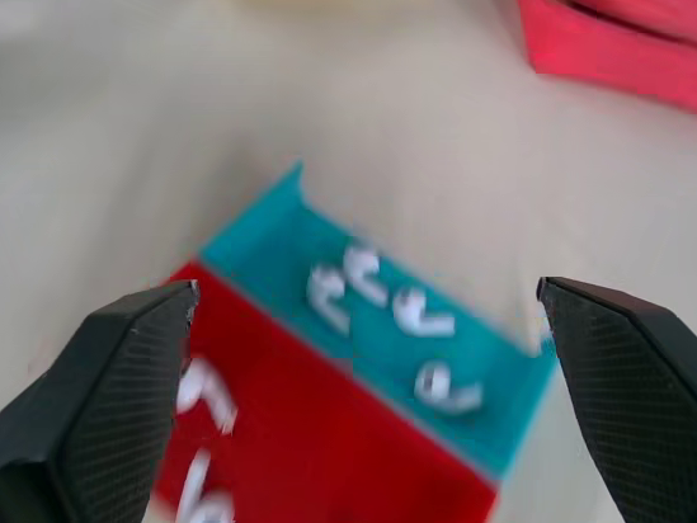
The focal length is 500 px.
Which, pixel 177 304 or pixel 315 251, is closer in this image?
pixel 177 304

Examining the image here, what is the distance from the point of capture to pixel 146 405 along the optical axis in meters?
0.076

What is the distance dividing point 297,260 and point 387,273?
0.148 feet

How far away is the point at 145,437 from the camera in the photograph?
7.5 centimetres

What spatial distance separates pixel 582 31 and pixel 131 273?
13.12 inches

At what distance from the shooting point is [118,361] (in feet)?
0.220

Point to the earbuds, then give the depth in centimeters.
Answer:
(414, 316), 23.1 centimeters

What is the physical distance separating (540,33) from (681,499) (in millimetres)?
371

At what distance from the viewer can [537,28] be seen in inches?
14.28

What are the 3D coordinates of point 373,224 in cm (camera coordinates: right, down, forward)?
(1.4, -2.0, 27.4)

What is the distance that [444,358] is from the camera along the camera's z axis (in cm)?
23.0

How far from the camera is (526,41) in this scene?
37.8cm

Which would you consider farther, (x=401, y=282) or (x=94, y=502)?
(x=401, y=282)

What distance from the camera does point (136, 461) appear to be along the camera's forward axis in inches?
2.84

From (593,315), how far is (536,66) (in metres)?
0.344

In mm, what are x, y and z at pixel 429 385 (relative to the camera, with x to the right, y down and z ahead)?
(34, 52, 212)

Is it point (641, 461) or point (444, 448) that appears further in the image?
point (444, 448)

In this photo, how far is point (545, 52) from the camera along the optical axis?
366 millimetres
